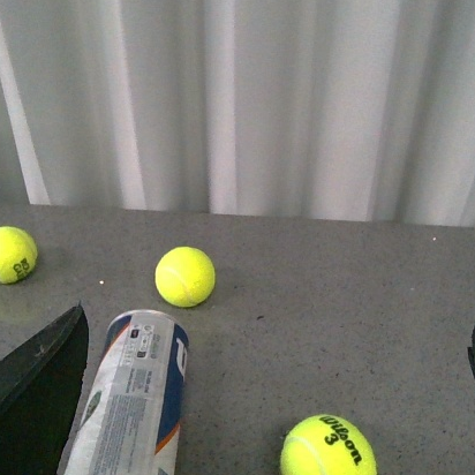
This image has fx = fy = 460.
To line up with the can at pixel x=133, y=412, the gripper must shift left.
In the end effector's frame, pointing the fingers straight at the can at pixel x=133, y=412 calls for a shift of 8 centimetres to the left and 22 centimetres down.
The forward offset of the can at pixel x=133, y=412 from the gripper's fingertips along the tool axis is 14 centimetres.
